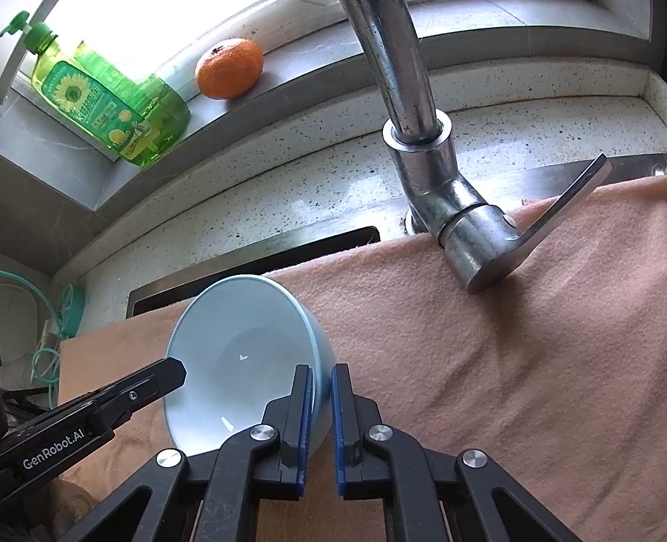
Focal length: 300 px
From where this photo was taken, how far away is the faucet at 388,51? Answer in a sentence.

The range from the camera to the faucet at 388,51 is 0.093 m.

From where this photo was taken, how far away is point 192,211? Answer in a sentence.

The range from the camera to point 192,211 is 0.369 m.

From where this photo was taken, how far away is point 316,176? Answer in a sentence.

The range from the camera to point 316,176 is 0.298 m.

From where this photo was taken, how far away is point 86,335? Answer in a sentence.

The range from the camera to point 86,335 is 0.332 m.

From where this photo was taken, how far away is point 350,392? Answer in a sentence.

The range from the camera to point 350,392 is 0.098 m.

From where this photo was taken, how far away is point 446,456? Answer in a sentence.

The range from the camera to point 446,456 is 0.068 m.

